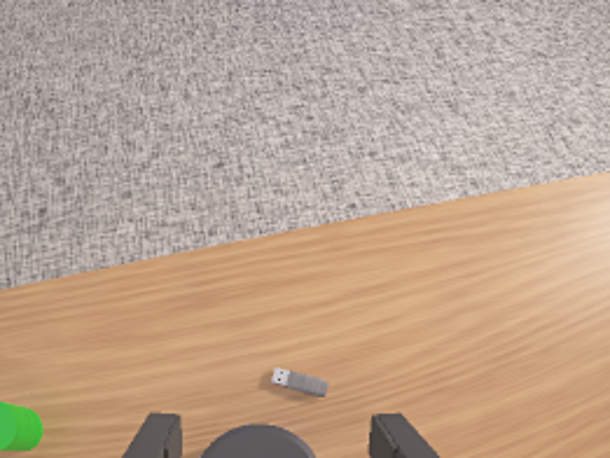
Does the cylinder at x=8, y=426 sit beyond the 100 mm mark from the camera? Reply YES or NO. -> YES.
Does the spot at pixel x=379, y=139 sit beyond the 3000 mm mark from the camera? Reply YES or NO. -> NO.
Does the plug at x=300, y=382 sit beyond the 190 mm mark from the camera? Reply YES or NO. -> YES.
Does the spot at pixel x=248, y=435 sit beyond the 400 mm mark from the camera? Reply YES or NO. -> NO.
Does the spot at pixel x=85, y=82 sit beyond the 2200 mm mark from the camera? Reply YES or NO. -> NO.
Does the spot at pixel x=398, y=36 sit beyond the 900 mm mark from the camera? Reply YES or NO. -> YES.
